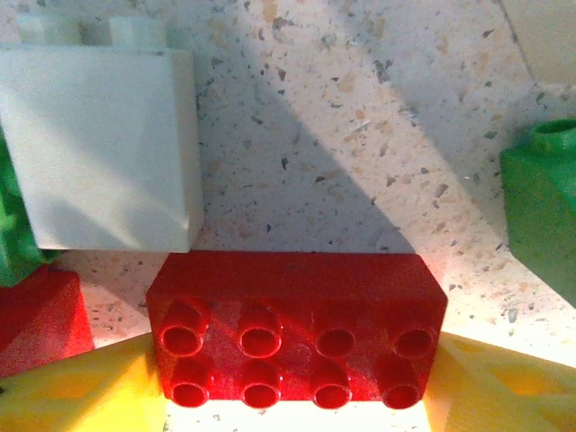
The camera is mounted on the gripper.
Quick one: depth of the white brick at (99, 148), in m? 0.06
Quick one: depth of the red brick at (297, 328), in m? 0.08
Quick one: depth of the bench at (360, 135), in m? 0.08
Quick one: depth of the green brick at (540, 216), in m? 0.07
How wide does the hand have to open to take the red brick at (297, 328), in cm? 4
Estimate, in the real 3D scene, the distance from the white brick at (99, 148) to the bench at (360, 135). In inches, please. 2
